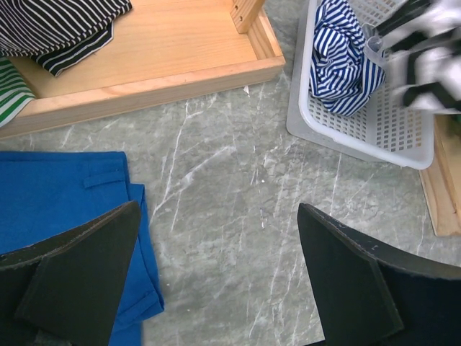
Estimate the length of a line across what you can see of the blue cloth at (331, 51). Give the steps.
Real size ≈ 16.8 cm
Edge pixels: (315, 19), (360, 107)
Size in pixels = √((360 − 315)² + (107 − 19)²) = 99 px
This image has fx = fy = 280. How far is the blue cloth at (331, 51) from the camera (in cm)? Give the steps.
Depth = focal length × real size ÷ size in pixels = 280 × 16.8 ÷ 99 = 47.5 cm
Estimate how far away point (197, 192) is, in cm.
41.5
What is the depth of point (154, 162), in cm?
40.2
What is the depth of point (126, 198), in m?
0.346
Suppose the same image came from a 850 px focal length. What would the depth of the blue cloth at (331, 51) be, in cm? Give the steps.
Depth = focal length × real size ÷ size in pixels = 850 × 16.8 ÷ 99 = 144.2 cm
